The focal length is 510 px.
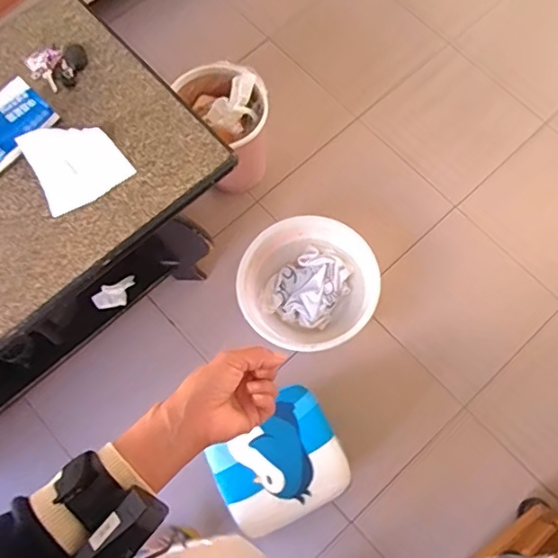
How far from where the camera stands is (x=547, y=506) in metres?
1.089

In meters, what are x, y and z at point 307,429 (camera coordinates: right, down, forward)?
(0.062, 0.319, 1.058)

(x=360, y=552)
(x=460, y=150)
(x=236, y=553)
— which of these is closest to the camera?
(x=236, y=553)

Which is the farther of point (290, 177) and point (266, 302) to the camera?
point (290, 177)

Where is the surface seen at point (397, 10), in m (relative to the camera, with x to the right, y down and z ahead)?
(0.390, -0.863, 1.692)

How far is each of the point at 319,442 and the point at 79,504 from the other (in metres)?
0.734

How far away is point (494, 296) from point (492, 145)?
45.8 cm

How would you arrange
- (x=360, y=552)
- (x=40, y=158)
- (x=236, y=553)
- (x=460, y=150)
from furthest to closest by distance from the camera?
(x=460, y=150) → (x=360, y=552) → (x=40, y=158) → (x=236, y=553)

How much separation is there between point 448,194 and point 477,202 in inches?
3.27

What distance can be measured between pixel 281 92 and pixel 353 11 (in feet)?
1.390

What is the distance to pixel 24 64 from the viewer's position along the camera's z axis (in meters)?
1.104

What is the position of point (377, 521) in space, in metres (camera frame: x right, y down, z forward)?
(0.238, 0.585, 1.176)

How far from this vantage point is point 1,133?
100.4 cm

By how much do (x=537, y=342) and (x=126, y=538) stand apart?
120.6 cm

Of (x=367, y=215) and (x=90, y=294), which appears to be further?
(x=367, y=215)

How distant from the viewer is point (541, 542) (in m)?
0.987

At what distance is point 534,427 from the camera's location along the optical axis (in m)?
1.193

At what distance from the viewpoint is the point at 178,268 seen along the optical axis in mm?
1329

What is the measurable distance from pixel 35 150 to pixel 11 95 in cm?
9.6

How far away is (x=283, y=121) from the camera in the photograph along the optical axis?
1.536 metres

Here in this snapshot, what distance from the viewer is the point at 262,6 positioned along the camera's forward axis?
1763 mm

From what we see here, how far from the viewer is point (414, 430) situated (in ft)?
4.055

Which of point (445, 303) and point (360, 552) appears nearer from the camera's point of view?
point (360, 552)
